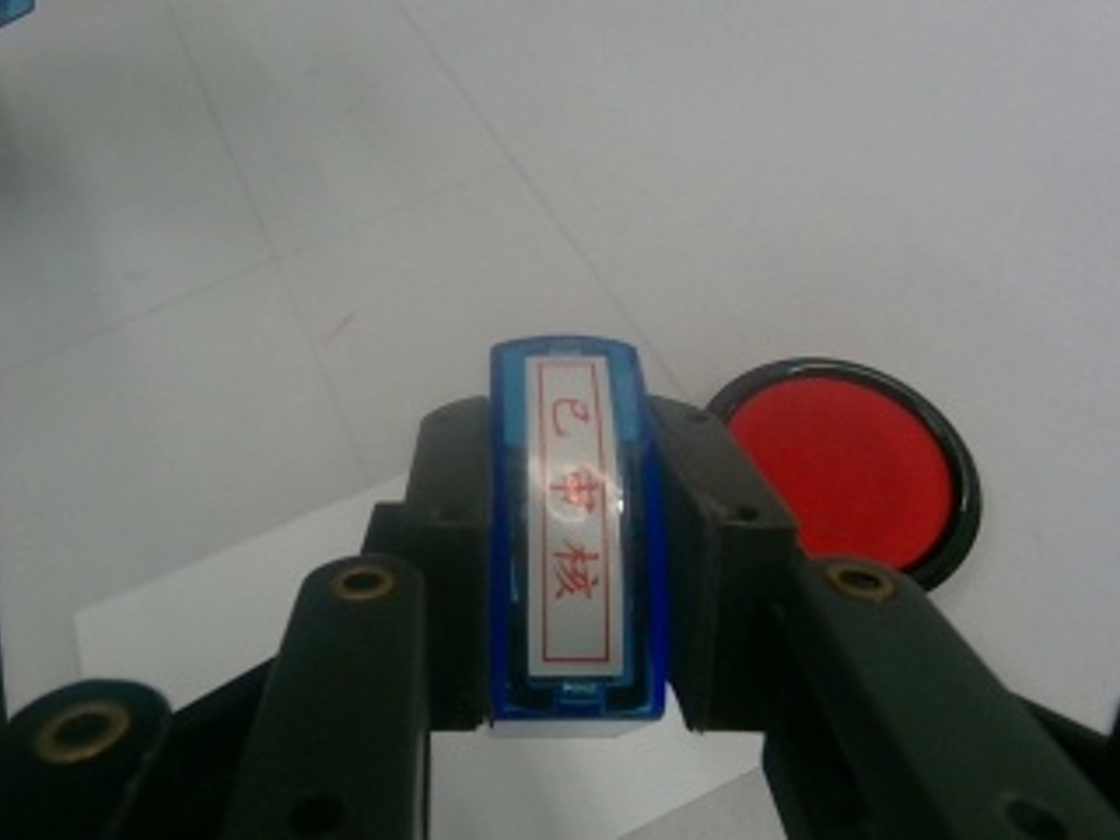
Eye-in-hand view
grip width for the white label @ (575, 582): 1.0 cm
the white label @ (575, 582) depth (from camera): 8.6 cm
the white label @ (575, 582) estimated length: 3.8 cm
